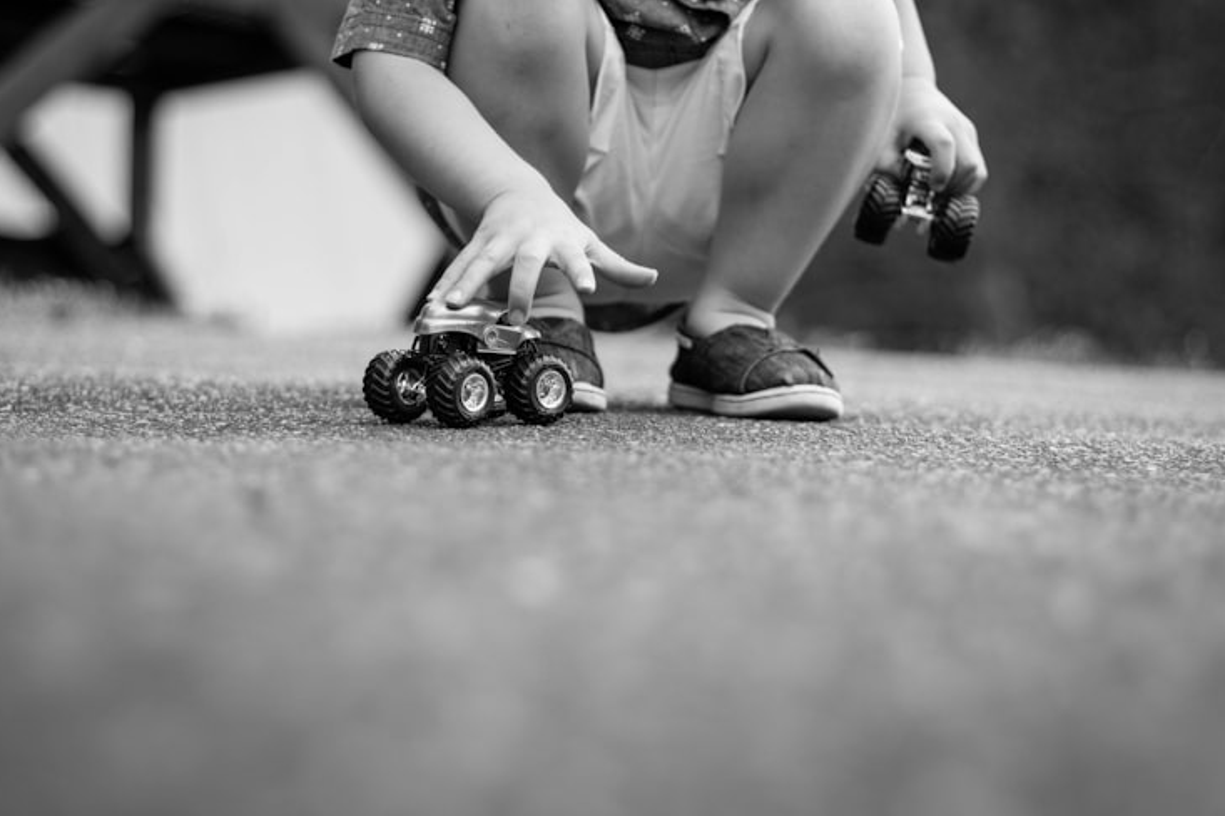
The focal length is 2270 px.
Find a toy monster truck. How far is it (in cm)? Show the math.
Position in the image: (468, 370)
Endpoints: (365, 370), (570, 372)
Size in pixels = sqrt((570 - 365)^2 + (372 - 370)^2) = 205 px
Physical size: about 11.1 cm
Depth = focal length * physical size / size in pixels = 2270 * 11.1 / 205 = 122.9 cm
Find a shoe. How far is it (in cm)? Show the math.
Position in the image: (752, 377)
Endpoints: (672, 365), (838, 390)
Size in pixels = sqrt((838 - 672)^2 + (390 - 365)^2) = 168 px
Physical size: about 10.3 cm
Depth = focal length * physical size / size in pixels = 2270 * 10.3 / 168 = 139.2 cm
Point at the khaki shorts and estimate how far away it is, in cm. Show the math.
Position in the image: (660, 161)
Endpoints: (634, 301), (747, 4)
Size in pixels = sqrt((747 - 634)^2 + (301 - 4)^2) = 318 px
Physical size: about 20.8 cm
Depth = focal length * physical size / size in pixels = 2270 * 20.8 / 318 = 148.5 cm
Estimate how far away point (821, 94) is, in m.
1.40
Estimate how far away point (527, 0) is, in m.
1.36
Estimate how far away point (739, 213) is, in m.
1.45
